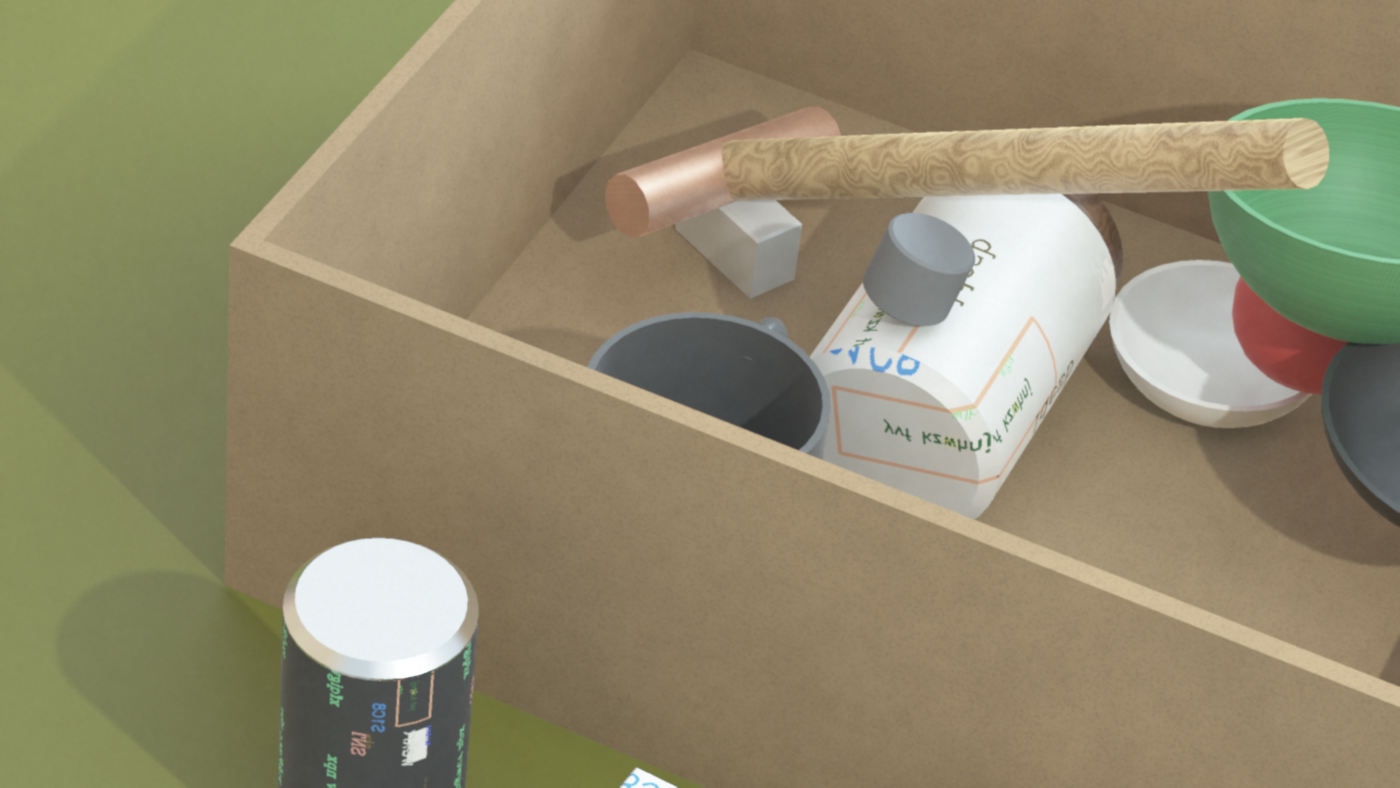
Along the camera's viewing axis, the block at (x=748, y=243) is 1.63 m out.
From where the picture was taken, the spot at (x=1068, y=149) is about 1.47 m away.
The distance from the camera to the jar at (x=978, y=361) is 1.50 m.
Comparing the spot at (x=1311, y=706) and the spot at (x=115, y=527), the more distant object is the spot at (x=115, y=527).
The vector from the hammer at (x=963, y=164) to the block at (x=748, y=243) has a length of 0.14 m.
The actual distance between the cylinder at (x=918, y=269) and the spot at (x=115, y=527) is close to 0.32 m.
